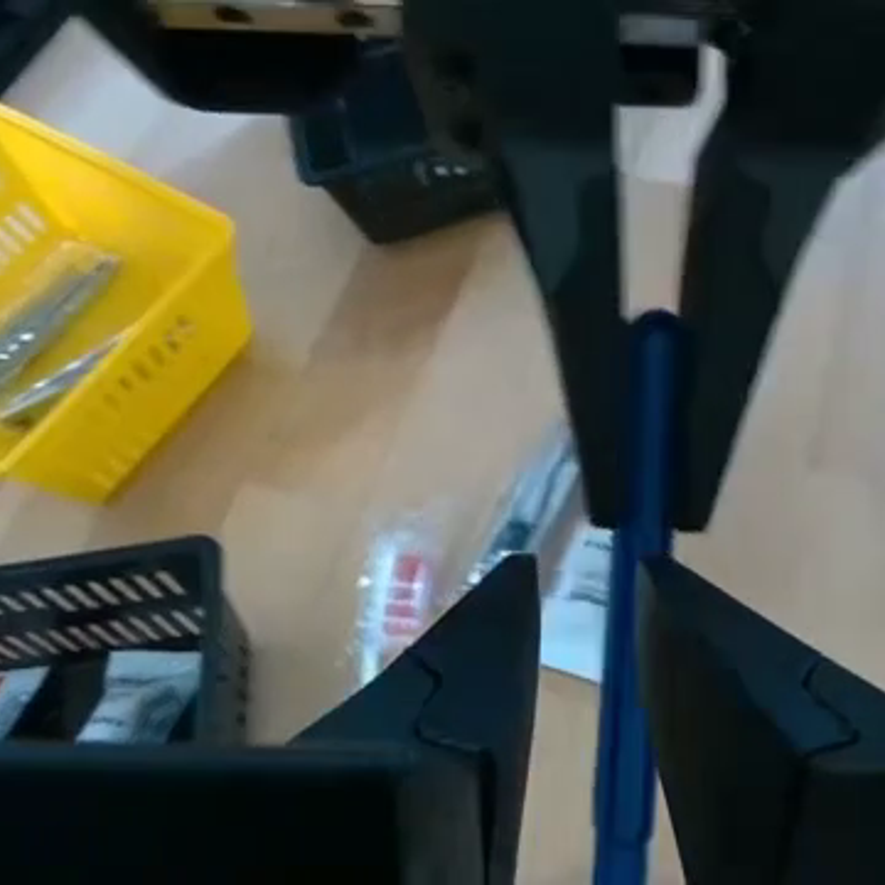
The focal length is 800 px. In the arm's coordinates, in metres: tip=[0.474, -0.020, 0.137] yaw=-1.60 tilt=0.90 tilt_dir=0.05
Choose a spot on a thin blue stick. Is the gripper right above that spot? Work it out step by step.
Thin blue stick: pixel (625, 773)
Going straight down, the gripper lands at: (595, 765)
Offset right in the image ≈ 0.006 m
Offset up in the image ≈ -0.019 m
Image right, in the arm's axes = (cos(yaw), sin(yaw)) = (cos(-1.60), sin(-1.60)) = (-0.029, -1.000)
Image up, in the arm's axes = (-sin(yaw), cos(yaw)) = (1.000, -0.029)
Move = offset right × image right + offset up × image up = 0.006 × (-0.029, -1.000) + (-0.019) × (1.000, -0.029) = (-0.019, -0.005) m
New position = tip + move = (0.474, -0.020) + (-0.019, -0.005) = (0.455, -0.025) m
Distance to move = √((-0.019)² + (-0.005)²) = 0.01965 m
Lined up (within 0.02 m)? 0.01965 < 0.02, so yes
